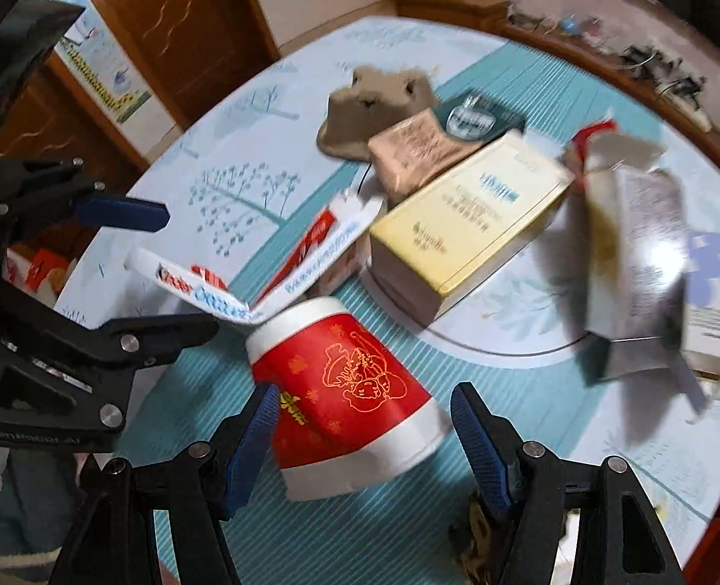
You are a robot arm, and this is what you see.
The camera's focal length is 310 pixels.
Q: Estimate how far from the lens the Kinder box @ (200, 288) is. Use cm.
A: 12.8 cm
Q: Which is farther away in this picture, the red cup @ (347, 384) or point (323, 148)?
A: point (323, 148)
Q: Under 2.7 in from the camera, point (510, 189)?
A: no
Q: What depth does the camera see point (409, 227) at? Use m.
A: 0.130 m
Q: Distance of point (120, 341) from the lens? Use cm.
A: 9.1 cm
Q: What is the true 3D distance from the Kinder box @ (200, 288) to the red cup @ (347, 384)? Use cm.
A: 8.0 cm
